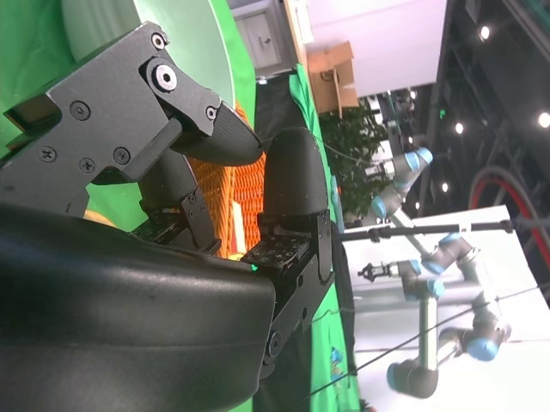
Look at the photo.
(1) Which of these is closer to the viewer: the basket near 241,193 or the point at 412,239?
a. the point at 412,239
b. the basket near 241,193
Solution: b.
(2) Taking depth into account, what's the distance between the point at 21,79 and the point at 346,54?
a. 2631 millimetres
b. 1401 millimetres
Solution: a.
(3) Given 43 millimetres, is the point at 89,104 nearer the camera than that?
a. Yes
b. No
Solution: b.
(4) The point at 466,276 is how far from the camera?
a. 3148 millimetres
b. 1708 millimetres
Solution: b.
